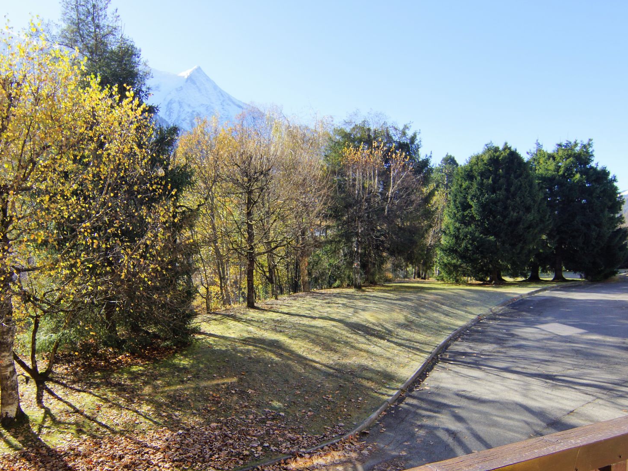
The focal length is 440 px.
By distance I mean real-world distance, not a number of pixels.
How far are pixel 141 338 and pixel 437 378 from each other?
6.70 meters

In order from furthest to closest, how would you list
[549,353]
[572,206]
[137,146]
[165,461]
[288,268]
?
[572,206] → [288,268] → [549,353] → [137,146] → [165,461]

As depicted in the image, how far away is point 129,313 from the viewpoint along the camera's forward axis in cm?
876

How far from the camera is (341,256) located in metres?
22.6

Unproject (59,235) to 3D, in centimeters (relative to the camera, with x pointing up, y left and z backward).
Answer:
(0, 406, -672)

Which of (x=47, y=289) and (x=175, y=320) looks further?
(x=175, y=320)

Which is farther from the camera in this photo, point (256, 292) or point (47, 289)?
point (256, 292)

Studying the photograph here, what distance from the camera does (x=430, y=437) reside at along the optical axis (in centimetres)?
681

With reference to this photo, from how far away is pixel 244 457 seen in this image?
5949mm

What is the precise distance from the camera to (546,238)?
31084 mm

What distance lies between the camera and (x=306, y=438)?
6.66m

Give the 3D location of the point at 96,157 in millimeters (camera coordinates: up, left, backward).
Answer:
(1411, 3945, -7811)

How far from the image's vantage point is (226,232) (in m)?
16.3

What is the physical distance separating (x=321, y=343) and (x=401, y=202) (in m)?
12.1

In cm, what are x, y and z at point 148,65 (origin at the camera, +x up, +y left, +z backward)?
(511, 501, -1332)

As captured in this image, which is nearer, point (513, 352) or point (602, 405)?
point (602, 405)

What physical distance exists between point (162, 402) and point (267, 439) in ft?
7.21

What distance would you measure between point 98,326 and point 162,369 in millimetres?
1604

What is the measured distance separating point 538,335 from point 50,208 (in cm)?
1381

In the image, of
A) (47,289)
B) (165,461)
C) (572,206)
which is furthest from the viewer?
(572,206)

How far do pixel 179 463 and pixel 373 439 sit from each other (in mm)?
2979

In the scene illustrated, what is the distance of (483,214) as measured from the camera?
28064 mm

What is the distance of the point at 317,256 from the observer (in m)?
22.4
